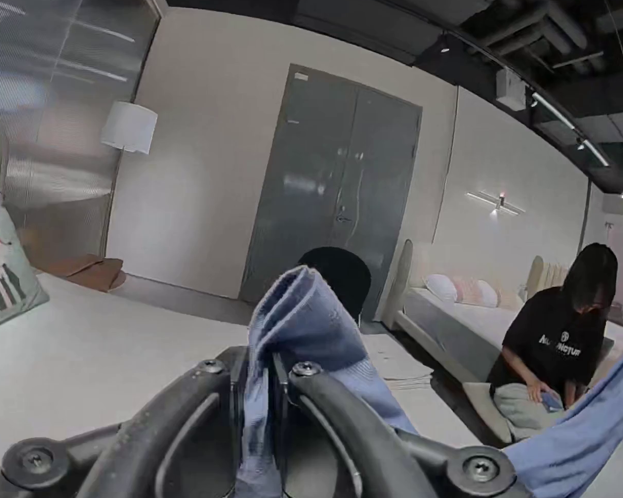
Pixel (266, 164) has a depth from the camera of 2.5 meters.
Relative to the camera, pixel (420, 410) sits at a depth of 0.8 meters.
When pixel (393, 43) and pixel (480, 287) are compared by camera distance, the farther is pixel (480, 287).
